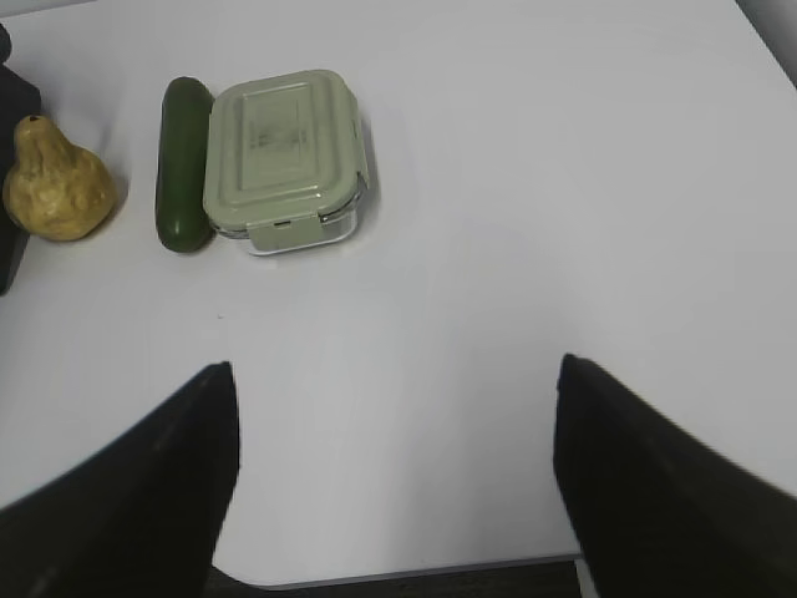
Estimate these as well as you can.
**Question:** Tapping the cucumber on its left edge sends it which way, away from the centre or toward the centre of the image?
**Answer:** Toward the centre

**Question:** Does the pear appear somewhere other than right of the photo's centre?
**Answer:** Yes

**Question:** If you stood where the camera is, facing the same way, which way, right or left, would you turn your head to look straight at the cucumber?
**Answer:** Left

